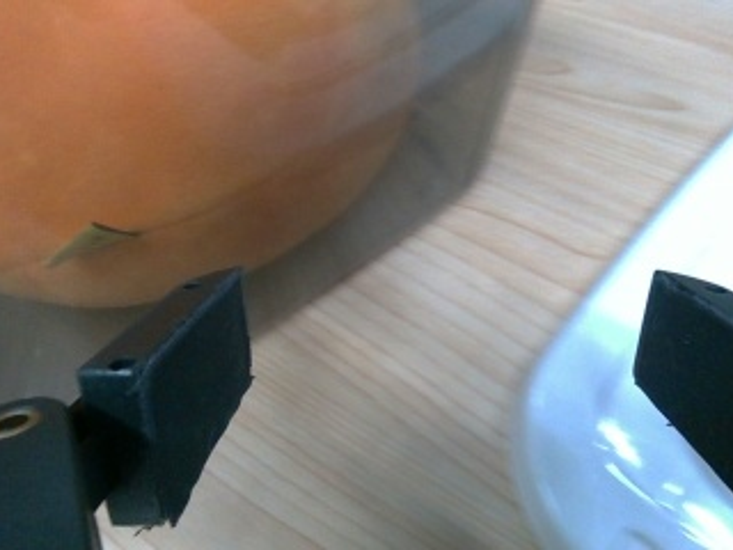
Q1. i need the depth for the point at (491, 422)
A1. ~0.131 metres

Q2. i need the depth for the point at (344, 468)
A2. ~0.127 metres

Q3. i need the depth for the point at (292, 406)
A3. ~0.138 metres

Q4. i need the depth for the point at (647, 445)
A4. ~0.121 metres

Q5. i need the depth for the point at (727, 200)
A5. ~0.170 metres

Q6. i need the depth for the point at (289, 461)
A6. ~0.129 metres

